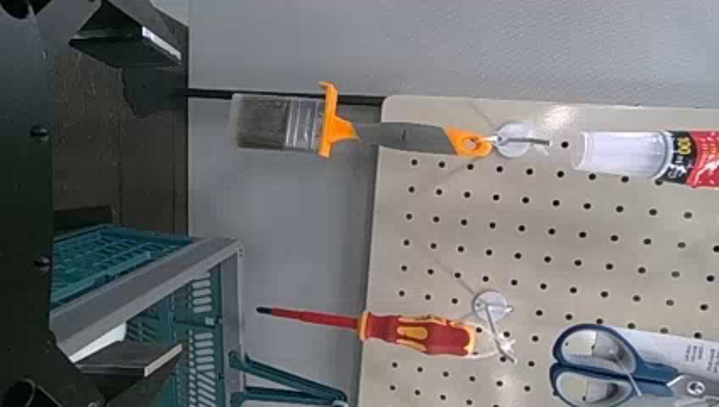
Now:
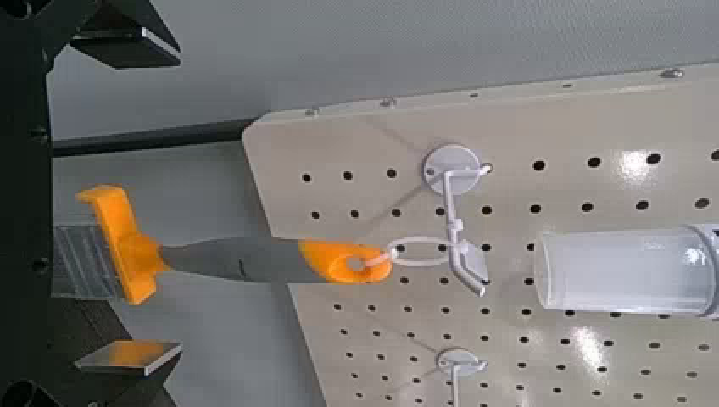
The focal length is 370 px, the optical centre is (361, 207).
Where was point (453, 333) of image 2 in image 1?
[491, 275]
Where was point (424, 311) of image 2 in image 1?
[473, 252]
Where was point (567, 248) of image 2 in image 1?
[594, 136]
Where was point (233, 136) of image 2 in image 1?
[374, 102]
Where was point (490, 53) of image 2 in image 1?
[540, 84]
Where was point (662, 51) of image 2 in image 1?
[632, 98]
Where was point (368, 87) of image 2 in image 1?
[465, 91]
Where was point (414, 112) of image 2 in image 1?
[496, 102]
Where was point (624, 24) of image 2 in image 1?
[613, 80]
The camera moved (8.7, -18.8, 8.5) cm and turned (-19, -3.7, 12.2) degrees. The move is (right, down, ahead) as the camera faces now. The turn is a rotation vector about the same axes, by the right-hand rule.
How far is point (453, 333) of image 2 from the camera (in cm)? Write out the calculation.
Same point in image 1: (491, 275)
Lens distortion: small
Without the rotation = (491, 275) rotated by (19, 3.7, -12.2) degrees = (518, 119)
Shift in y = 119 − 333 = -214 px
Pixels from centre = 119 − 207 = -88 px
Depth = (focal length × move down − pixels from centre × move ahead) ÷ shift = (370 × (-18.8) − (-88) × 8.5) ÷ (-214) = (-6956 − (-748)) ÷ (-214) = -6208 ÷ (-214) = 29.0 cm
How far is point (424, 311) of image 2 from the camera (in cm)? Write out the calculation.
Same point in image 1: (473, 252)
Lens distortion: small
Without the rotation = (473, 252) rotated by (19, 3.7, -12.2) degrees = (497, 99)
Shift in y = 99 − 311 = -212 px
Pixels from centre = 99 − 207 = -108 px
Depth = (focal length × move down − pixels from centre × move ahead) ÷ shift = (370 × (-18.8) − (-108) × 8.5) ÷ (-212) = (-6956 − (-918)) ÷ (-212) = -6038 ÷ (-212) = 28.5 cm
